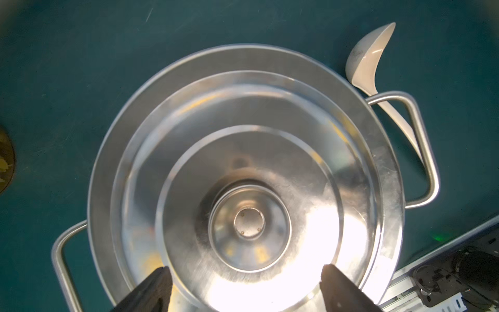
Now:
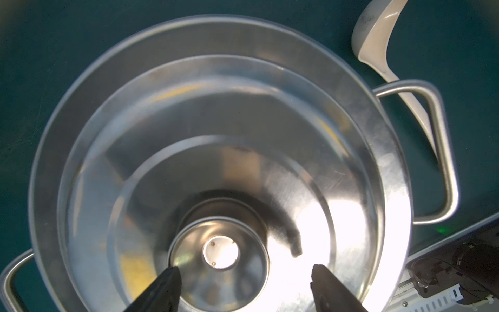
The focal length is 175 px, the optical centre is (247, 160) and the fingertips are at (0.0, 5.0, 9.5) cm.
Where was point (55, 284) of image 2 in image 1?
[99, 255]
